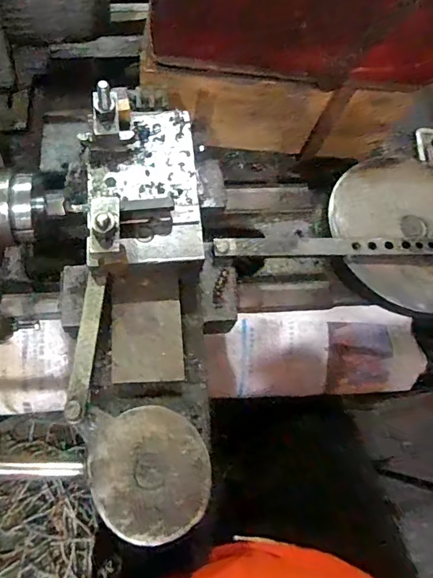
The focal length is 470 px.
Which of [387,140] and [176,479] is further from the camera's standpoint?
[387,140]

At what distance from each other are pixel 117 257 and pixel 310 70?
0.356 m

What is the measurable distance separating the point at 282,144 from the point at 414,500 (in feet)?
3.625

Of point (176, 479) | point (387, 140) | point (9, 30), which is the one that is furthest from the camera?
point (387, 140)

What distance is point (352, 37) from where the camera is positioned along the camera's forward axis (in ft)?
1.700

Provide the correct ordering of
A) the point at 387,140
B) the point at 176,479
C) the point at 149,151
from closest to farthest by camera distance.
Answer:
the point at 176,479
the point at 149,151
the point at 387,140

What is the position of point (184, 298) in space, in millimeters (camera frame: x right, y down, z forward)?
(-35, 8, 495)

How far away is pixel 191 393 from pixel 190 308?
82 mm

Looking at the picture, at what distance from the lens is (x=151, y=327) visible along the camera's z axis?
467 mm

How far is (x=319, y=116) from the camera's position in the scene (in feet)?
2.119

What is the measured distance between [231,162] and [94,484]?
1.599 ft

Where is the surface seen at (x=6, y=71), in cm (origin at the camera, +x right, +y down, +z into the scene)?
(-26.7, -27.6, 53.8)

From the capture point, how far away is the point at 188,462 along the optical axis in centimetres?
42.3

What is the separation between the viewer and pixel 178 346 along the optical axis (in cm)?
46.5

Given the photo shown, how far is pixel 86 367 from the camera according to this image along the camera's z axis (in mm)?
433

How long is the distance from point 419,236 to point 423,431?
3.273 ft

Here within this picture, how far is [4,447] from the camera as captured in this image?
122.0cm

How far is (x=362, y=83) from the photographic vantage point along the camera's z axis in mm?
580

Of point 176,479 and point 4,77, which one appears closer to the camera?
point 176,479

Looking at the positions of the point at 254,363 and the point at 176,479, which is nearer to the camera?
the point at 176,479

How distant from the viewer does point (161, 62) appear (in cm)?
55.3

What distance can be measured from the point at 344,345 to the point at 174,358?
0.269m

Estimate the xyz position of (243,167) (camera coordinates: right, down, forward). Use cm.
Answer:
(4.1, -19.1, 72.5)
